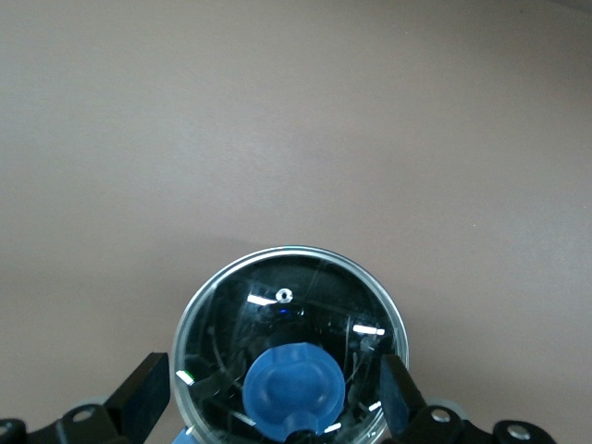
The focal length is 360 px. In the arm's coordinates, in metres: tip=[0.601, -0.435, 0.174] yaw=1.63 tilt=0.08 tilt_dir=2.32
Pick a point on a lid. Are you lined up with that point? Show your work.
Lid: at (292, 363)
Where the gripper would land: (276, 302)
Offset right in the picture ≈ 0.009 m
Offset up in the picture ≈ -0.022 m
Picture right, in the arm's axes = (cos(yaw), sin(yaw)) = (cos(1.63), sin(1.63)) = (-0.059, 0.998)
Picture up, in the arm's axes = (-sin(yaw), cos(yaw)) = (-0.998, -0.059)
Move = offset right × picture right + offset up × picture up = 0.009 × (-0.059, 0.998) + (-0.022) × (-0.998, -0.059) = (0.021, 0.010) m
Goal = tip + move = (0.601, -0.435) + (0.021, 0.010) = (0.622, -0.425) m
Length of the move = √(0.021² + 0.010²) = 0.023 m
Lined up (within 0.02 m)? 0.023 ≥ 0.02, so no
